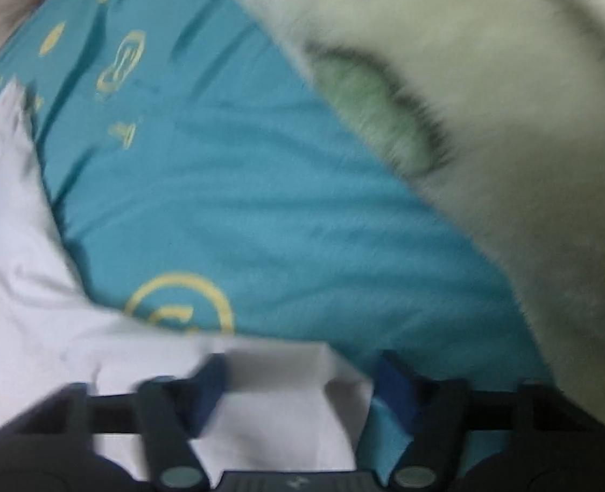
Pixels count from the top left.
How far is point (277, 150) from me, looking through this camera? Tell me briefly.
Approximately 8.3 inches.

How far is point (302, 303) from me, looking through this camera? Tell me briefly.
Approximately 7.1 inches.

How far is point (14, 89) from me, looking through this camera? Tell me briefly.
Approximately 16.9 inches.

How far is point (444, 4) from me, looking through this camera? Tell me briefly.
Approximately 3.3 inches.

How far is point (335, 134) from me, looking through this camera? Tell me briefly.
Approximately 7.7 inches.

